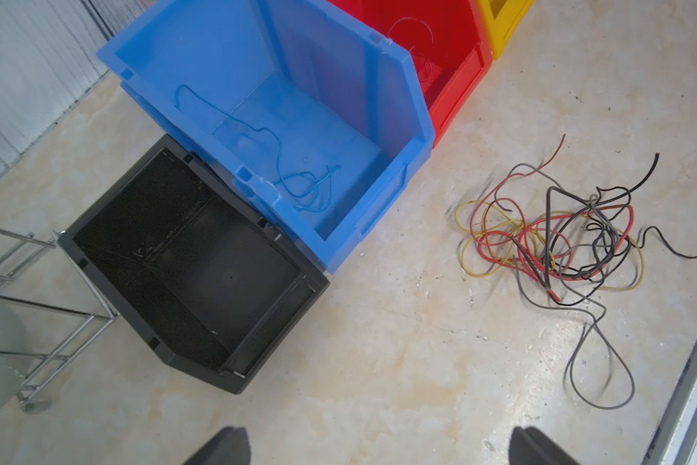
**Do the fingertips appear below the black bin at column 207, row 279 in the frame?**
yes

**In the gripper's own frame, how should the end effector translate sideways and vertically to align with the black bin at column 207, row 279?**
left 0.163 m / down 0.058 m

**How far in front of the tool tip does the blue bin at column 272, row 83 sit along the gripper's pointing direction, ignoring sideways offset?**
0.343 m

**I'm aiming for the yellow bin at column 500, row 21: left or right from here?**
right

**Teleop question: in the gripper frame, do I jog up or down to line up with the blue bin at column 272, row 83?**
up

